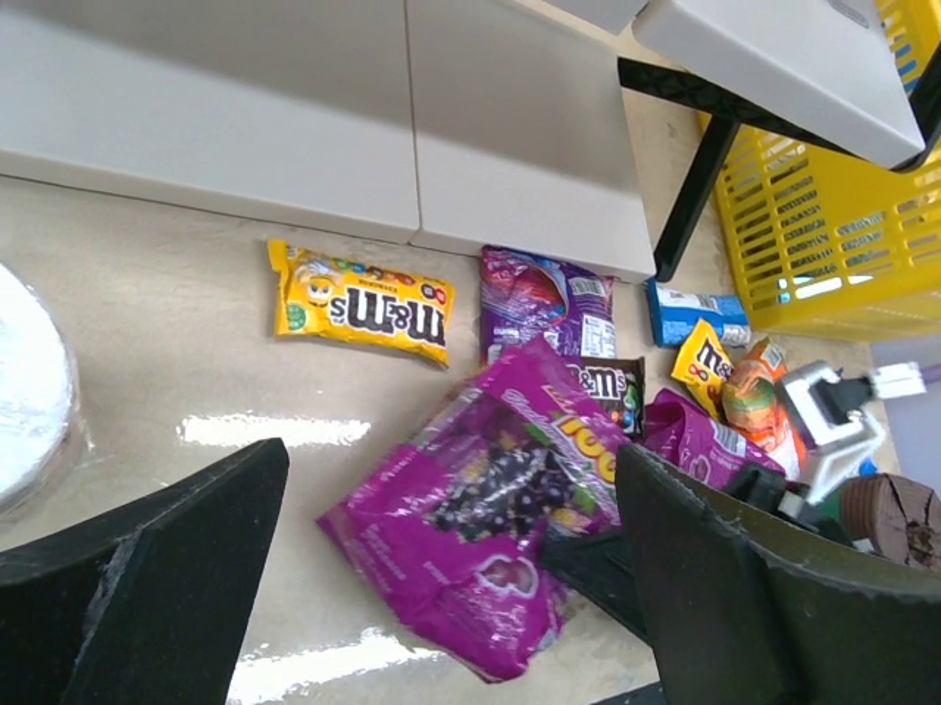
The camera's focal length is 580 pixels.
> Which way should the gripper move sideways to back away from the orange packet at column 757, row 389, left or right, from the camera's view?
left
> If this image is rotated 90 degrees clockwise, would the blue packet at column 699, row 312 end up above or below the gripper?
below
